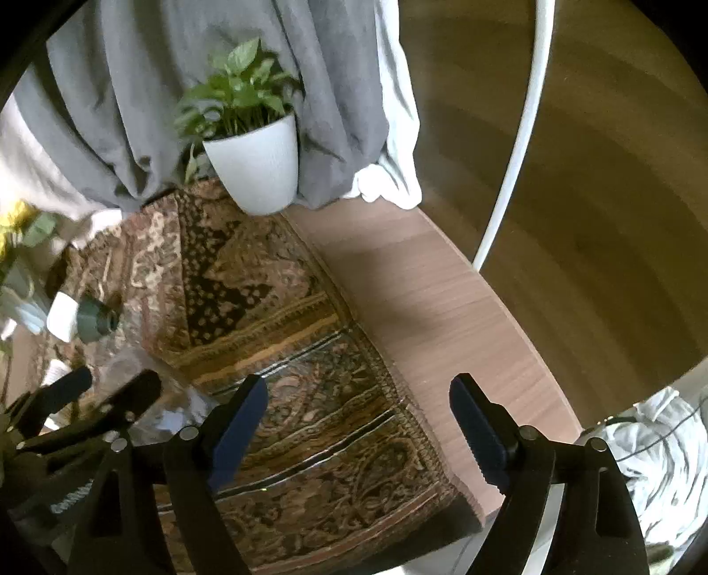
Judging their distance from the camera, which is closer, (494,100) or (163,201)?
(494,100)

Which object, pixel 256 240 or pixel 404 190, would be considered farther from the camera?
pixel 404 190

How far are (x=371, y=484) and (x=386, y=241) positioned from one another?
0.968ft

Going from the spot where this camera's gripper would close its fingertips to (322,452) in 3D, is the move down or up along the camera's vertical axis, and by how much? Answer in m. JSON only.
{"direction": "down", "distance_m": 0.093}

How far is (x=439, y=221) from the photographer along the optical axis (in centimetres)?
37.6

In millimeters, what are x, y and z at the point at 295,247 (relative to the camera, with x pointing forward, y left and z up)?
(359, 83, 76)

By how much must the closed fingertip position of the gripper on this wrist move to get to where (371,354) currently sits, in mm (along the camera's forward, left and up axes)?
(135, -13, -15)

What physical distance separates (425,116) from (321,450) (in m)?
0.412

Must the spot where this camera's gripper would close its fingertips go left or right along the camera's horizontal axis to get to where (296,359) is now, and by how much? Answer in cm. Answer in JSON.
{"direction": "left", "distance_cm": 6.1}

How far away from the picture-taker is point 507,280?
0.930 ft

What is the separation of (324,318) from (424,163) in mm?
262

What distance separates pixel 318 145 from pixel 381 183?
0.400 feet

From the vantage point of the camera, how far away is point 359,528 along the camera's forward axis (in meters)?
0.168

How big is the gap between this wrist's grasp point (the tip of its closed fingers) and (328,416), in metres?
0.122

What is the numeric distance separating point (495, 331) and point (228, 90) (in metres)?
0.421

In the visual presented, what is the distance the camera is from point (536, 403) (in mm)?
224

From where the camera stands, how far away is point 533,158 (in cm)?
18.6

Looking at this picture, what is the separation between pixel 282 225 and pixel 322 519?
1.237 ft

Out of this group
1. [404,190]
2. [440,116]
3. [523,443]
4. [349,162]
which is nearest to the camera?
[523,443]

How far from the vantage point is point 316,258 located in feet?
1.132

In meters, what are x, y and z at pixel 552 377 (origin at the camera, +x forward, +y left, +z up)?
(0.238, -0.219, -0.084)

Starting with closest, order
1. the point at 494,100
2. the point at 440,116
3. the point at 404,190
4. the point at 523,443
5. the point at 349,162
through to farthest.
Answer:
1. the point at 523,443
2. the point at 494,100
3. the point at 440,116
4. the point at 349,162
5. the point at 404,190

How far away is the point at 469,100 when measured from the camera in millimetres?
218

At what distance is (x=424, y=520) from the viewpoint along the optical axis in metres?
0.169

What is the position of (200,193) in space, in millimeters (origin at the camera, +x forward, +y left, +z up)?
(443, 309, 217)

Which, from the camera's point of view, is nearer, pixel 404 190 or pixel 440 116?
pixel 440 116

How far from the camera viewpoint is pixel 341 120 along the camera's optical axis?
0.299 meters
